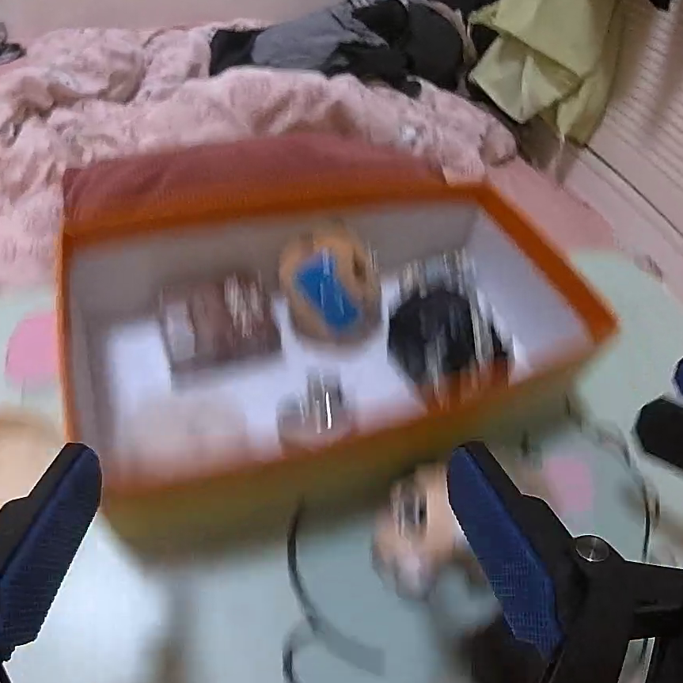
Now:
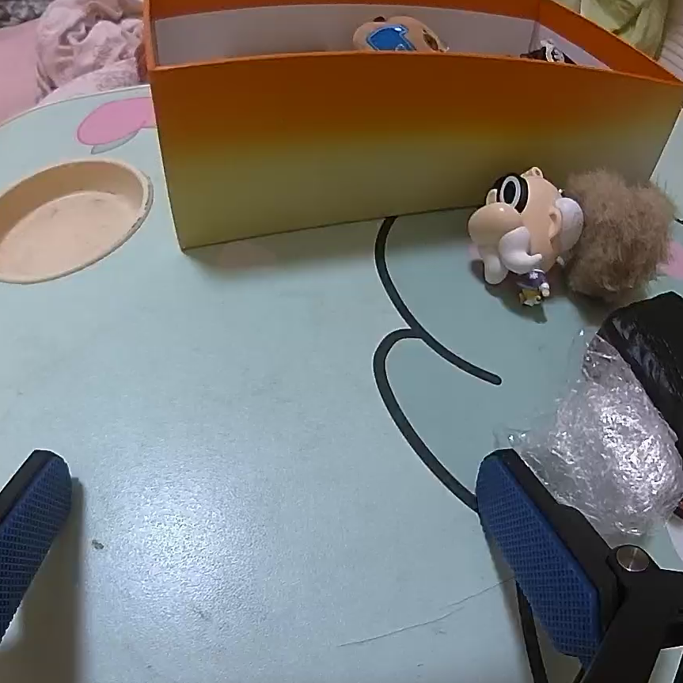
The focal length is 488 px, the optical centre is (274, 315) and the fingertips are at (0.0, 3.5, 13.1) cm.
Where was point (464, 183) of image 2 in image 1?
[376, 469]
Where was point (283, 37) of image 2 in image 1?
[212, 261]
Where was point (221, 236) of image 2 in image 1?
[151, 536]
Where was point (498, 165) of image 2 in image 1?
[408, 461]
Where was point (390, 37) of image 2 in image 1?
[317, 283]
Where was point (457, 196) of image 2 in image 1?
[368, 483]
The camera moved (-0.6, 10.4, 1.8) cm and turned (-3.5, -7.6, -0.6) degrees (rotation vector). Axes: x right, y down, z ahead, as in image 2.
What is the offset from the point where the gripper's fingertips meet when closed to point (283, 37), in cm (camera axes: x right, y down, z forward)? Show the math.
Match in image 1: (212, 261)
Lens distortion: too large to triangulate
Estimated depth ≈ 22.5 cm
Right of the camera ≈ 0.5 cm
Down from the camera ≈ -14.5 cm
From the fingertips = (right, down, depth) - fingertips = (0.5, -14.5, 22.5) - (0.0, 3.5, 13.1) = (0.5, -18.0, 9.4) cm
Between the fingers? no
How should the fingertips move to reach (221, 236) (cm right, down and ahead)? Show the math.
Match in image 1: (151, 536)
Lens distortion: too large to triangulate
Estimated depth ≈ 16.2 cm
Right of the camera = (x - centre x) * depth / focal length = (221 - 274) * 16.2 / 488 = -1.8 cm
Down from the camera = (y - centre y) * depth / focal length = (236 - 315) * 16.2 / 488 = -2.6 cm
From the fingertips = (right, down, depth) - fingertips = (-1.8, -2.6, 16.2) - (0.0, 3.5, 13.1) = (-1.8, -6.1, 3.1) cm
Between the fingers? no
